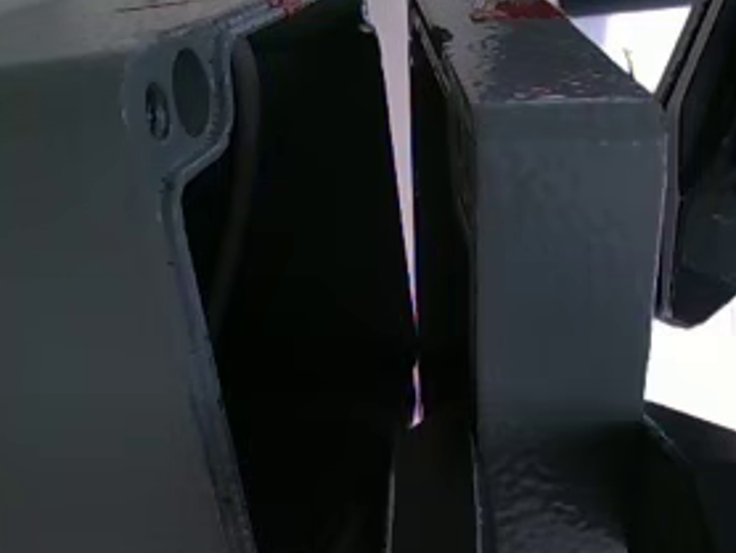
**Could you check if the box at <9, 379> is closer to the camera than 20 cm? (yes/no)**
Yes

